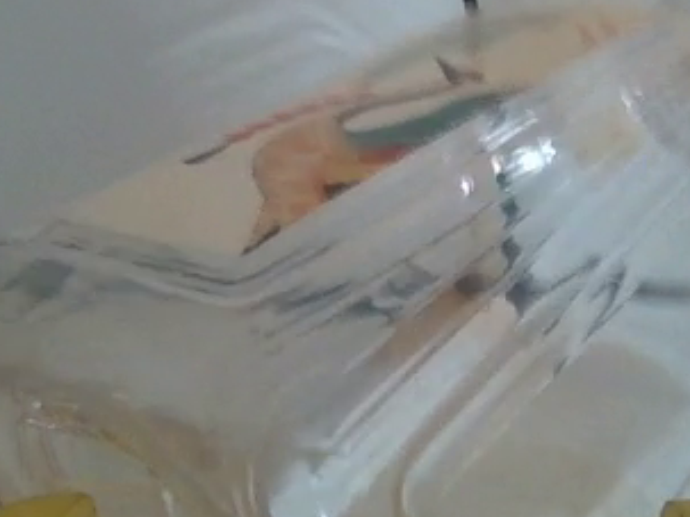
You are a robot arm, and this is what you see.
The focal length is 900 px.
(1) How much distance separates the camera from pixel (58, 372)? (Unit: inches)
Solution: Looks like 4.7 inches.
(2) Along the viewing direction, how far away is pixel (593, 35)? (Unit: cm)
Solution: Approximately 21.0 centimeters.
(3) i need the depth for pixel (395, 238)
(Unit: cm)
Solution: The camera is 15.8 centimeters from pixel (395, 238).
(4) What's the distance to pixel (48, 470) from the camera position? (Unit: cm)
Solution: Estimated at 11.5 centimeters.
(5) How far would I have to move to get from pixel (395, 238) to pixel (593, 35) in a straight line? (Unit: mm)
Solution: About 88 millimeters.
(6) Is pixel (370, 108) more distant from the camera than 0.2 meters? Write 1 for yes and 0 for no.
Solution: 0
